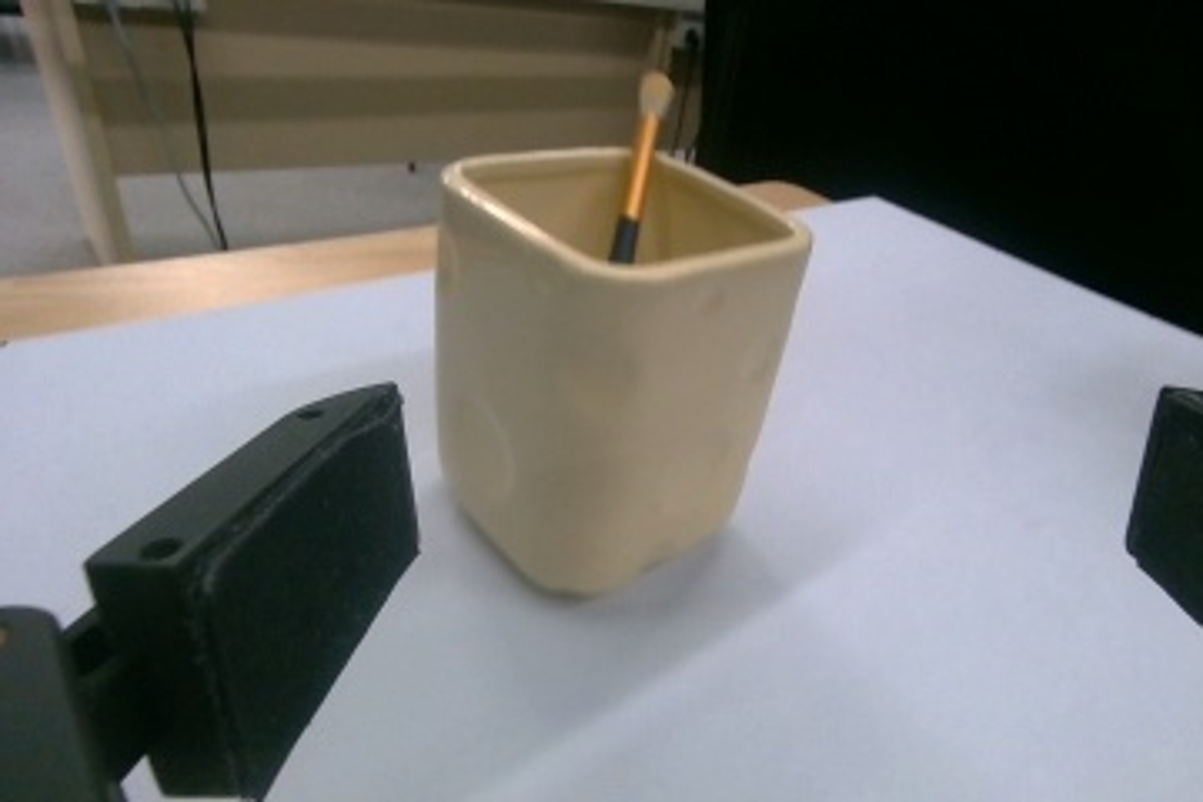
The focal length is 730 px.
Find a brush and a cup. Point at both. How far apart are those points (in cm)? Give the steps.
Brush: pixel (643, 152), depth ≈ 23.7 cm
Cup: pixel (609, 359), depth ≈ 17.0 cm
Offset in the image plane ≈ 7.2 cm
Depth offset = 23.7 − 17.0 = 6.7 cm
Straight-line distance = √(offset in the image plane² + depth offset²) = √(7.2² + 6.7²) = 9.8 cm
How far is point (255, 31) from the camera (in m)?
1.258
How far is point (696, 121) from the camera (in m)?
1.899
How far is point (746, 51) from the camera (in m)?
1.463
